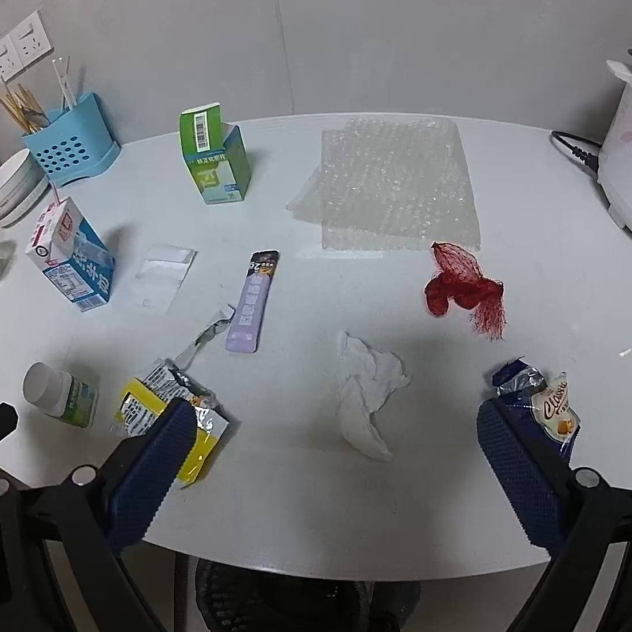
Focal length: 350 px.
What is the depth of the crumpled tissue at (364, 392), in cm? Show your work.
Real size ≈ 7.6 cm
Endpoints: (352, 446), (375, 349)
Size in pixels = √((375 - 352)² + (446 - 349)²) = 100 px
Distance = focal length · real size / size in pixels = 350 · 7.6 / 100 = 26.6 cm
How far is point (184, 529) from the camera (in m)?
0.206
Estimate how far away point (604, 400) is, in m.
0.231
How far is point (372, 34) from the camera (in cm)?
35.4
